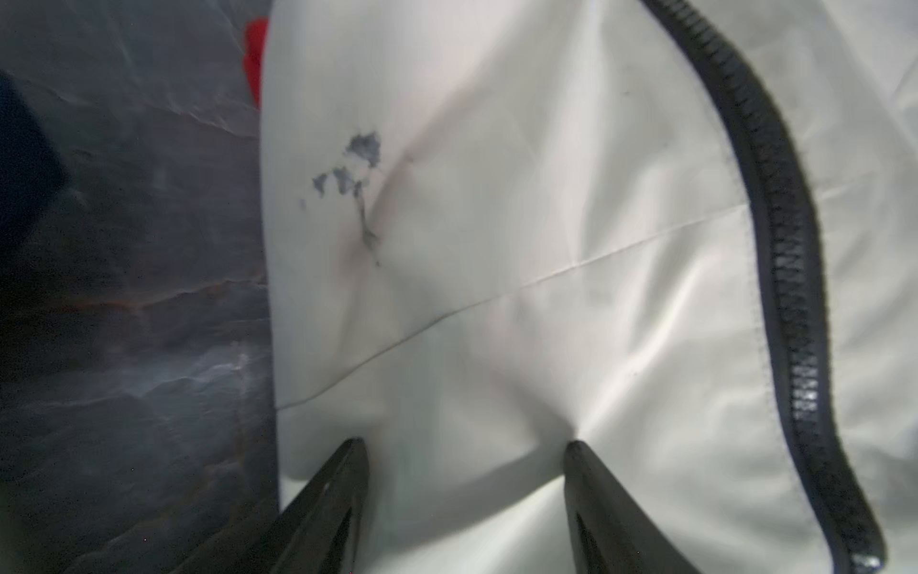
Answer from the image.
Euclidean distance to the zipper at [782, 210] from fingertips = 4.2 inches
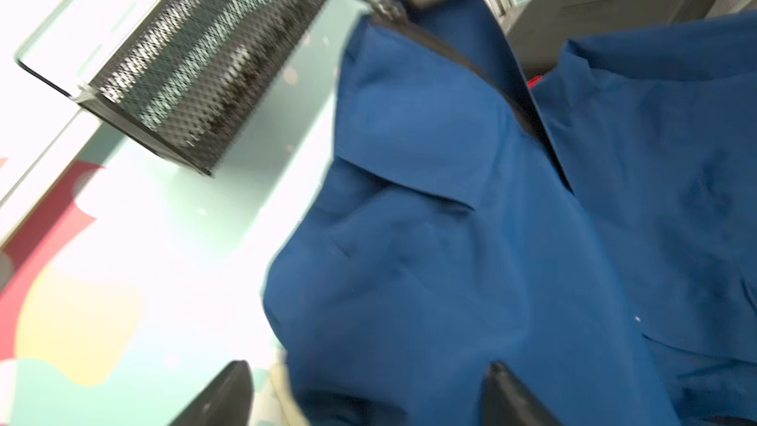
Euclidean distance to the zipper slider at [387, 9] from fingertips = 4.7 inches
